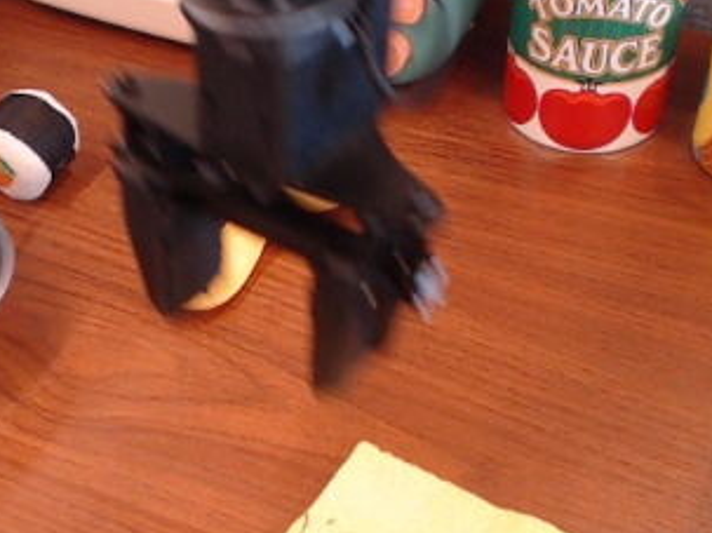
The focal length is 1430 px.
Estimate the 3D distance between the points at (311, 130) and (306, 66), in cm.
1.9
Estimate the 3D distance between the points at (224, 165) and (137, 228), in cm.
4.5
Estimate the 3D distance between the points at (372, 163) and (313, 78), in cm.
2.8
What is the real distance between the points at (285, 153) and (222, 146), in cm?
1.9
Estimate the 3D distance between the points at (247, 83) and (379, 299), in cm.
6.3
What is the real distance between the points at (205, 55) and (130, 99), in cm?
4.0
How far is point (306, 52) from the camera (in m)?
0.33
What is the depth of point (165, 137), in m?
0.38
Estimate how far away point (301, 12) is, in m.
0.31
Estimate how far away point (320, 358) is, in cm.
37.1
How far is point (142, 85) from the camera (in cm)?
37.3
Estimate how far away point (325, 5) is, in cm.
31.4
